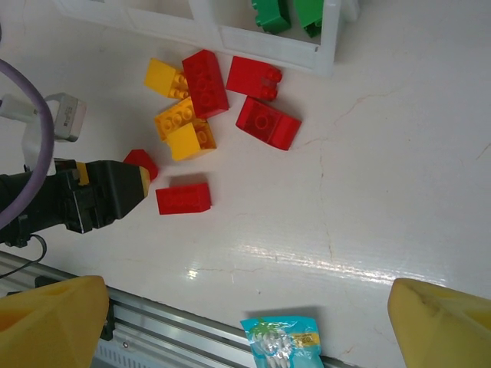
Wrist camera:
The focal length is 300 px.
**If I tell the robot to shift its gripper rightward in the camera frame, will that help it reach the red sloped lego at 202,69?
A: yes B: no**
B

**To push the red sloped lego at 202,69 toward the snack packet at 284,341, should I put my hand on the left or right side of the red sloped lego at 202,69, as seen from the camera?
A: left B: right**
A

**Cropping away the upper part of the picture bit by bit, which of the red sloped lego at 202,69 or the snack packet at 284,341 is the last to remain?
A: the snack packet B: the red sloped lego**
A

